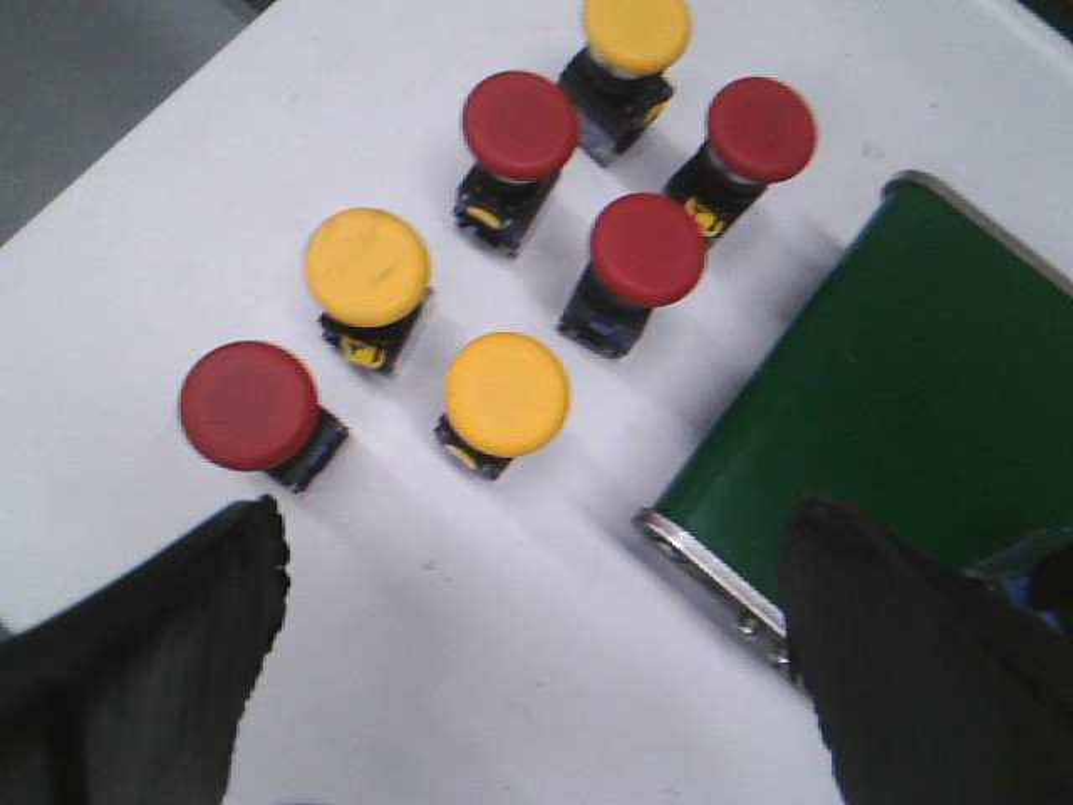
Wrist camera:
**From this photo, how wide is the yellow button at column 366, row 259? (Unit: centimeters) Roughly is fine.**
Best guess: 4 cm.

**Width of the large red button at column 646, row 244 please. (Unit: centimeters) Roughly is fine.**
Best guess: 4 cm.

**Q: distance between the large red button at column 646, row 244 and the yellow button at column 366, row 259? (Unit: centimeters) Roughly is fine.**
Somewhere around 9 cm.

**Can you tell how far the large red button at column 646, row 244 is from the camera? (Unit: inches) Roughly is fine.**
Somewhere near 10 in.

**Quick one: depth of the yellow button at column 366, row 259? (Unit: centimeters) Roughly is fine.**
About 25 cm.

